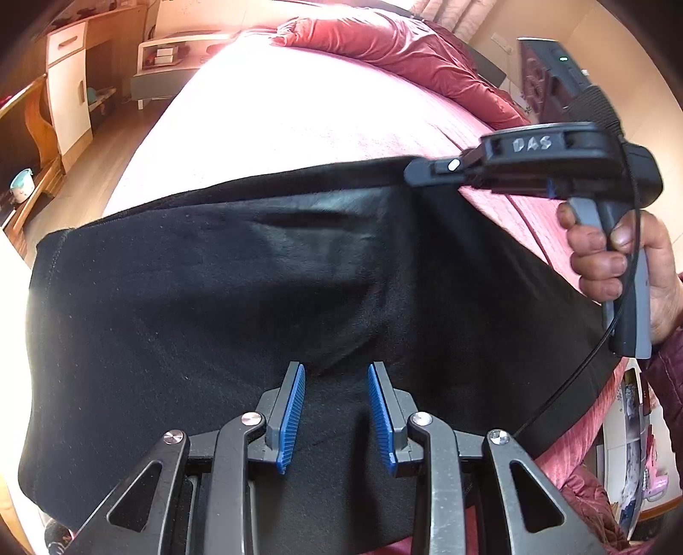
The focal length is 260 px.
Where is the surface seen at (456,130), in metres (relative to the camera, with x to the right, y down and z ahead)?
(0.285, -0.396, 0.480)

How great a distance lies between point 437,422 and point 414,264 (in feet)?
0.389

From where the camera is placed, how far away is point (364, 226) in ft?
0.567

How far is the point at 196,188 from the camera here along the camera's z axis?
177 mm

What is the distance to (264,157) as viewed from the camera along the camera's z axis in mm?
213

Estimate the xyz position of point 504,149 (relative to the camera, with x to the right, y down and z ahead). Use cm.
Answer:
(8.4, -7.4, 9.5)

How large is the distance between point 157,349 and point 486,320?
8.36 inches

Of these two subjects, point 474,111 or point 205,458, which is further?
point 474,111

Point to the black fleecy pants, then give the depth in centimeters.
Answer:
(213,308), 11.7 centimeters

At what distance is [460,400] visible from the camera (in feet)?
0.472

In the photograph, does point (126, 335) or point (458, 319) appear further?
point (458, 319)

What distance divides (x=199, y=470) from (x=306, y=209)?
0.152 m

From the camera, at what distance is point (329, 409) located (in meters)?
0.121

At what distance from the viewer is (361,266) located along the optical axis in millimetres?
158

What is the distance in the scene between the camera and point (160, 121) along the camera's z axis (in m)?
0.221

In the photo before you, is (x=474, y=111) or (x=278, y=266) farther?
(x=474, y=111)

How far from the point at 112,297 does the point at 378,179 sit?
0.654 ft

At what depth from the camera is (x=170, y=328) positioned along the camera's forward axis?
0.353 feet

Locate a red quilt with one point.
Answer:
(384, 38)
